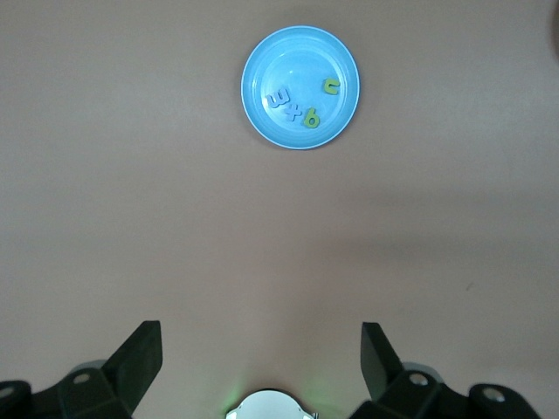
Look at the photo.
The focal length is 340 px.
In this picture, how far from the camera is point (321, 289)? 0.663 metres.
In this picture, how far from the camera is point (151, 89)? 0.599 metres.
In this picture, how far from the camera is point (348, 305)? 0.669 metres.
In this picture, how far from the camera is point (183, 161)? 0.623 metres.
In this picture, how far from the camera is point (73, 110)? 0.609 metres.
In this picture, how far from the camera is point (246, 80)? 0.574 metres.
